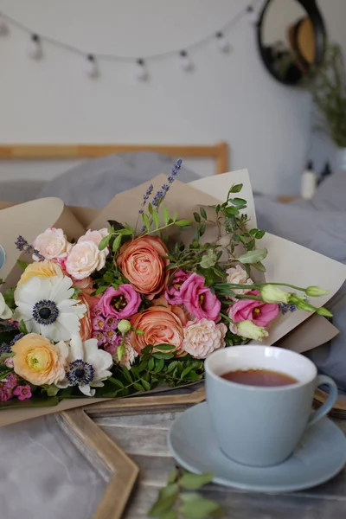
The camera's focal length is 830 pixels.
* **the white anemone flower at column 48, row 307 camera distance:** 0.856 m
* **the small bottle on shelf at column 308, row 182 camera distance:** 2.528 m
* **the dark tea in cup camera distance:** 0.764 m
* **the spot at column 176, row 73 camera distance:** 2.329 m
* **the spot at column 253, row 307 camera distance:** 0.880 m
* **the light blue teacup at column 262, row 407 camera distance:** 0.705 m
